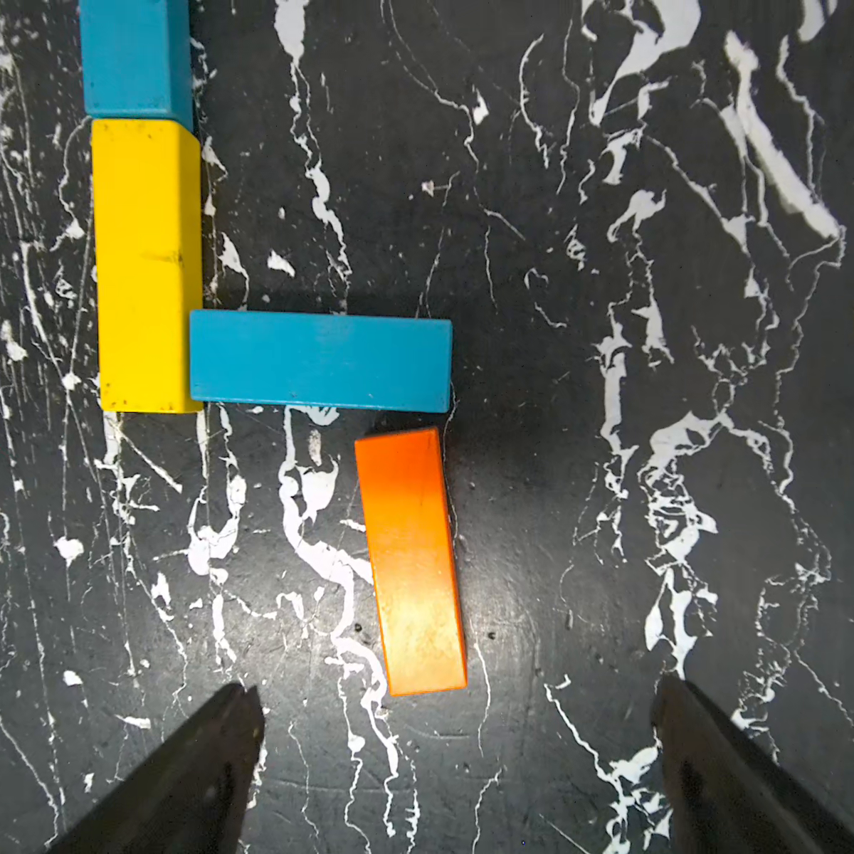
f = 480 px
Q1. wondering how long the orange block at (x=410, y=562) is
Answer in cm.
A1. close to 8.9 cm

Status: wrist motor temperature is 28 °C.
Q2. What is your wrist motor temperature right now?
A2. My wrist motor temperature is 28 °C.

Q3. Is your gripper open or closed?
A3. My gripper is open.

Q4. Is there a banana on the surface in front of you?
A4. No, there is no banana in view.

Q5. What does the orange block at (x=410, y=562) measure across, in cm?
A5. Around 3.0 cm, I'd say.

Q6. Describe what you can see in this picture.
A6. Several brightly coloured rectangular blocks in blue, yellow and orange lie on a black surface with white marble-like veins, with two dark gripper fingers at the bottom edge.

